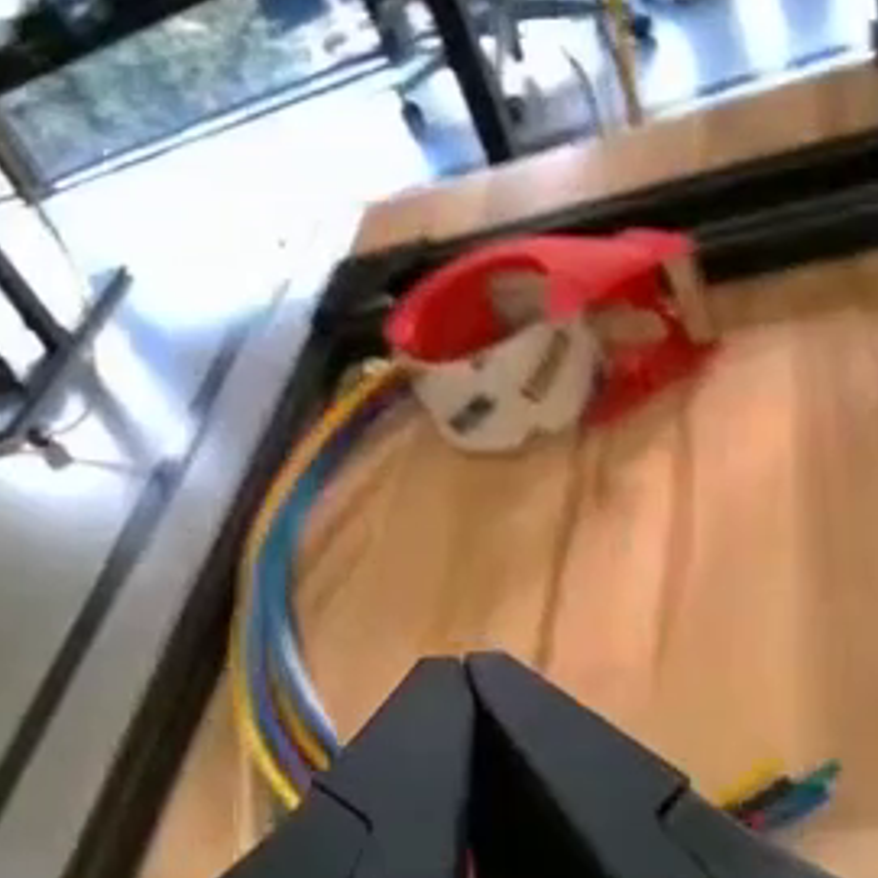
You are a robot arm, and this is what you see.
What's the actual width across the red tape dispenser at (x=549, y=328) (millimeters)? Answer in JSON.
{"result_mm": 85}
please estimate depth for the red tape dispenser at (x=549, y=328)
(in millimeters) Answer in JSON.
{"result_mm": 435}
